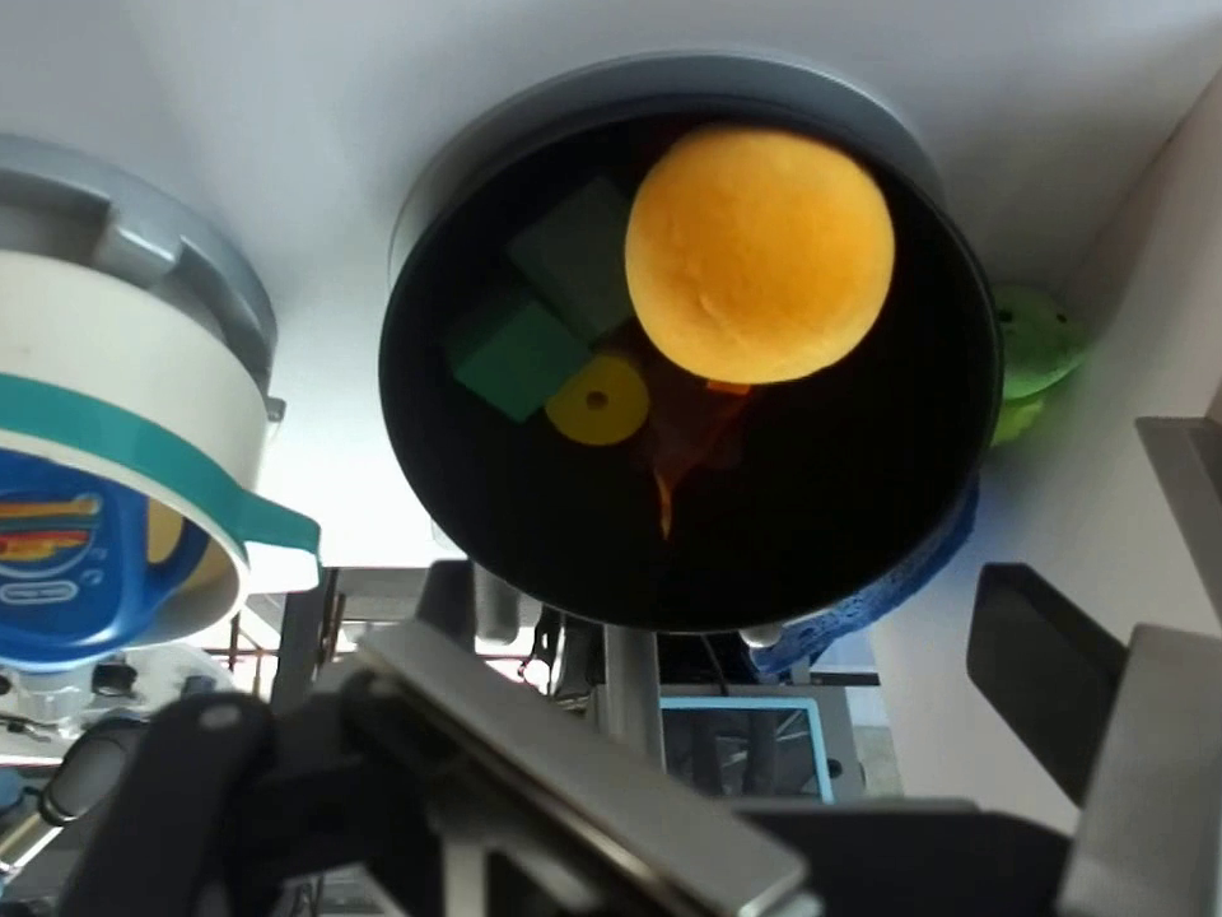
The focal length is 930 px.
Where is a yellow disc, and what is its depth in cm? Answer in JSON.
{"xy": [595, 409], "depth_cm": 30.7}
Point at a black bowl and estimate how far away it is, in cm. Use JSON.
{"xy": [798, 524], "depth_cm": 30.3}
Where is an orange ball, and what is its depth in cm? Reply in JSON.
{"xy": [759, 227], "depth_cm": 20.7}
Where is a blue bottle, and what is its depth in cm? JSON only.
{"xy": [23, 530], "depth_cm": 22.8}
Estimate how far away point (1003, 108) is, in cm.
23.8
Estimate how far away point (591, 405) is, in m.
0.307
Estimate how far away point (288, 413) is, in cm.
33.6
